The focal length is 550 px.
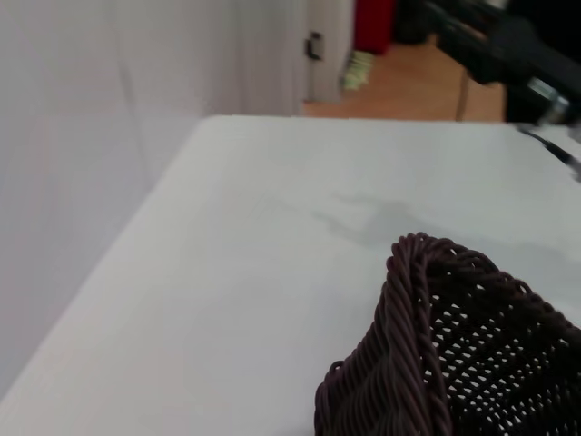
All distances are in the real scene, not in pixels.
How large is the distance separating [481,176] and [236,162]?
35.3 centimetres

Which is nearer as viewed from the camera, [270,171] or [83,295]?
[83,295]

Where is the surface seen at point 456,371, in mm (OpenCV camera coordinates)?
(132, 116, 429)

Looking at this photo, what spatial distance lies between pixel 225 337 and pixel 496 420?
0.863 ft

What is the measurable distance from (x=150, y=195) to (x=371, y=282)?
1.147 ft

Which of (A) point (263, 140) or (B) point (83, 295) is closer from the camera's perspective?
(B) point (83, 295)

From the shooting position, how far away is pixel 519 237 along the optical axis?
65.2cm

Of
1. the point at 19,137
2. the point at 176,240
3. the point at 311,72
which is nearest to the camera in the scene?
the point at 19,137

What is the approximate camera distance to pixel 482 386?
42.7 cm

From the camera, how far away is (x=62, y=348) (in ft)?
1.848

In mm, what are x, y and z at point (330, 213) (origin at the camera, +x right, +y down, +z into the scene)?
(61, -8, 719)

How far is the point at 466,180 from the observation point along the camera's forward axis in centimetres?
75.7

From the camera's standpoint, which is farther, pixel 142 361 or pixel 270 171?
pixel 270 171

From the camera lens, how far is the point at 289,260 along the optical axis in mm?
651

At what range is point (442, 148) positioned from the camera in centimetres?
82.8

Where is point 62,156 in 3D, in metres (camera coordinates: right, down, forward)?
(-0.228, -0.065, 0.571)

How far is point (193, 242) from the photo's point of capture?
2.278ft

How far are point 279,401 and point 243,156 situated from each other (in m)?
0.446

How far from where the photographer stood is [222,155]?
2.822ft

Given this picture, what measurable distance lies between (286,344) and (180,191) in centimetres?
32.6

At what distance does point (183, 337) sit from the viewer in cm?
56.9

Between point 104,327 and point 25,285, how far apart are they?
0.100 metres

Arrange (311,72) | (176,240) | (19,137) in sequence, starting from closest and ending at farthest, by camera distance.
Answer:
(19,137)
(176,240)
(311,72)
